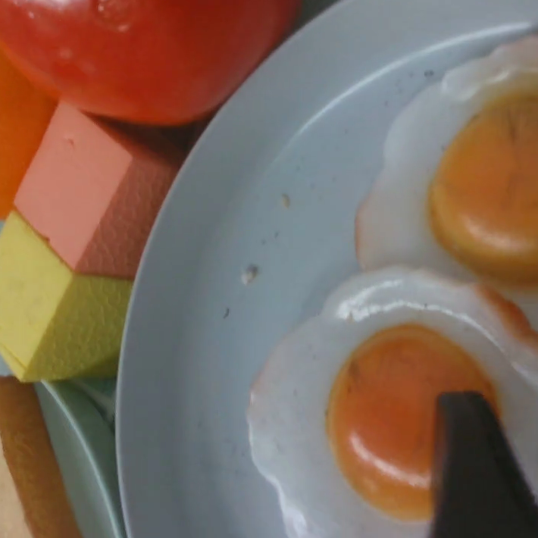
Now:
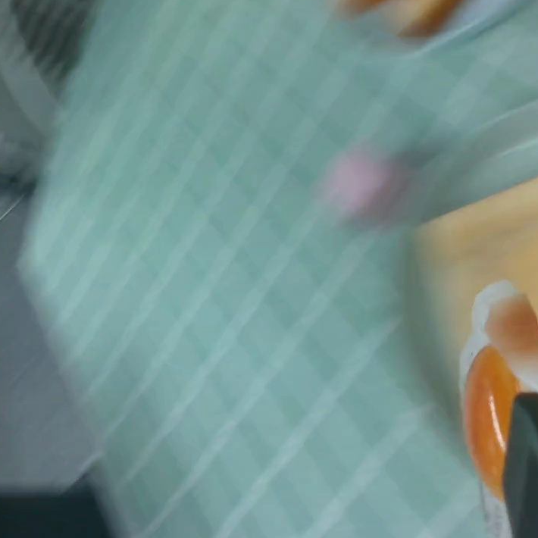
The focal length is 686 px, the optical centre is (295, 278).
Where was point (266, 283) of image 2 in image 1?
out of view
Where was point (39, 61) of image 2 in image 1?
out of view
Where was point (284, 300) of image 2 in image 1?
out of view
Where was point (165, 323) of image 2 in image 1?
out of view
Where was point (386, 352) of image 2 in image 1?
out of view
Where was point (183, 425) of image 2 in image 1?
out of view
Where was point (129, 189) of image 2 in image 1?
out of view
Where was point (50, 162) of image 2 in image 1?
out of view
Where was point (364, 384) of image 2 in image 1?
out of view
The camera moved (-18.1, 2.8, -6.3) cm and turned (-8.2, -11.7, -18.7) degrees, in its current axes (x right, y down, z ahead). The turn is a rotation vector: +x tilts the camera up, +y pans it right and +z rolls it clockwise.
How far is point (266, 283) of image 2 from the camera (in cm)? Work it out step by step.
Same point in image 1: out of view, so can't triangulate
Depth by eye ≈ 46.9 cm
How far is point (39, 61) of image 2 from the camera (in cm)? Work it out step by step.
Same point in image 1: out of view, so can't triangulate
Depth by eye ≈ 78.6 cm
